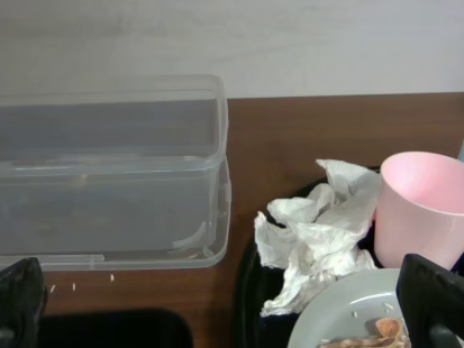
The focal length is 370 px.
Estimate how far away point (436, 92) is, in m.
0.634
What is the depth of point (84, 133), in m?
0.458
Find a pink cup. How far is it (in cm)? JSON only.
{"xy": [431, 213], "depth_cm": 24.0}
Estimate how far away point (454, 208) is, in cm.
28.8
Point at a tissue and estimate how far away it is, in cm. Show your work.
Pixel: (315, 232)
Endpoints: (254, 238), (362, 238)
Size in the image = 362 - 254 = 108 px
Real size ≈ 8.6 cm
Distance = focal length * real size / size in the image = 370 * 8.6 / 108 = 29.5 cm
